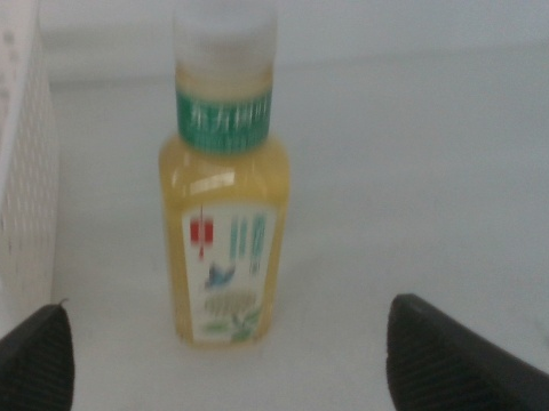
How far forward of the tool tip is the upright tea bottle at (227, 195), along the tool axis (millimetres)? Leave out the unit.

112

